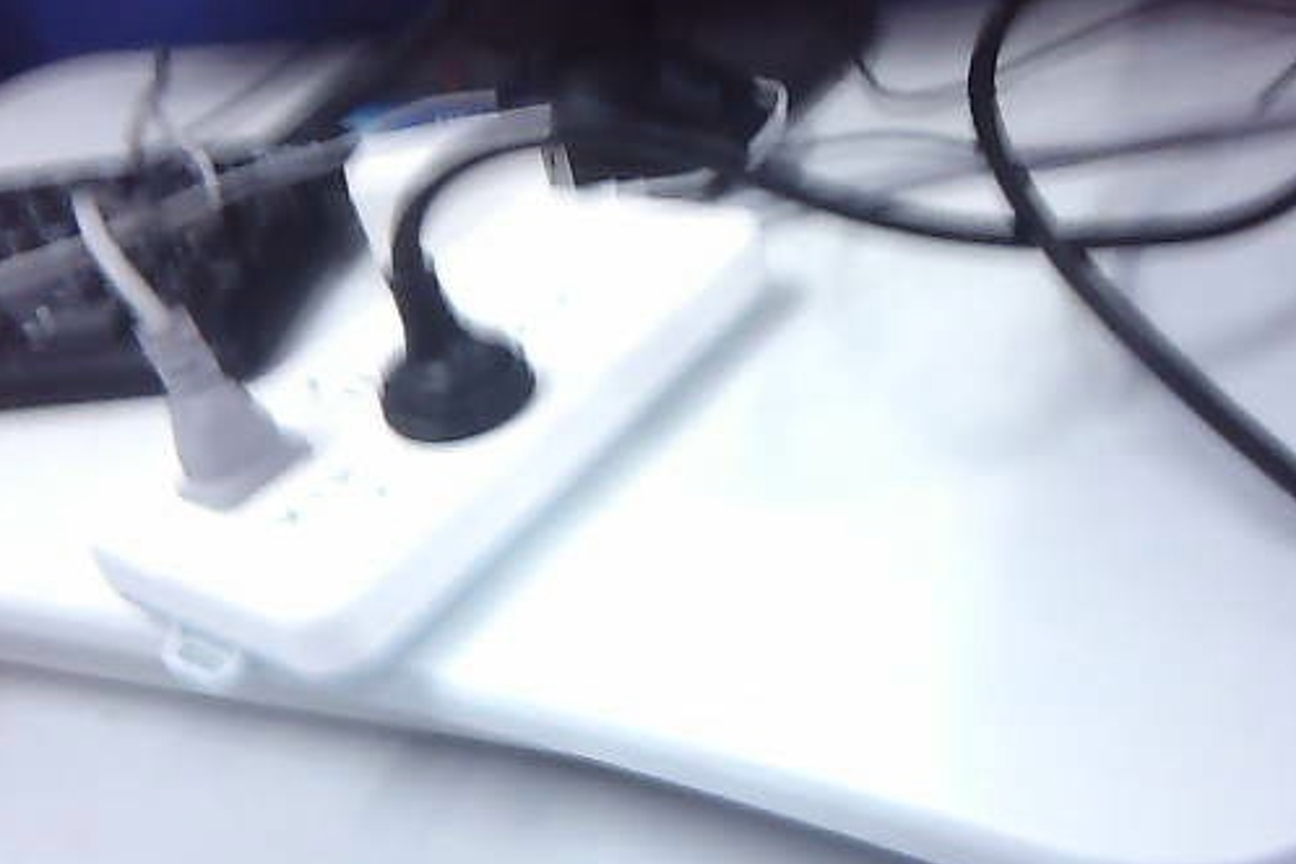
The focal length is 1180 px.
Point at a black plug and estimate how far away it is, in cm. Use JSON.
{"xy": [459, 378], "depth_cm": 27.7}
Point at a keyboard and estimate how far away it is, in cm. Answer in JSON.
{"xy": [48, 339], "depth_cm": 38.4}
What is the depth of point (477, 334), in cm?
28.2
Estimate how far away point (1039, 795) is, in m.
0.210
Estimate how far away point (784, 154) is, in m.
0.441
